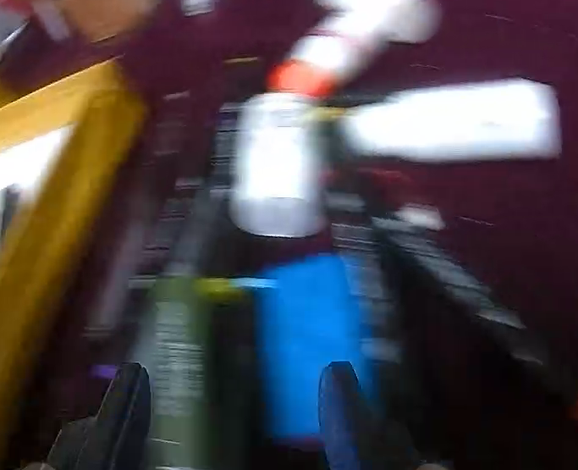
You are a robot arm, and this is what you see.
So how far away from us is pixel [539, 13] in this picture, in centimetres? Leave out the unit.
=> 23.9
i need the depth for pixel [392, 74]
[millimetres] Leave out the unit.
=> 257
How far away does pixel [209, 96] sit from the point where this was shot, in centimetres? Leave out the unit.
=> 31.0
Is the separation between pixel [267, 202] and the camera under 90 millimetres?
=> nope
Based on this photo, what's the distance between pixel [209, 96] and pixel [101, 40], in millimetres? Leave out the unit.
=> 193
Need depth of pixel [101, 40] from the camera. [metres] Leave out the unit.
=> 0.430
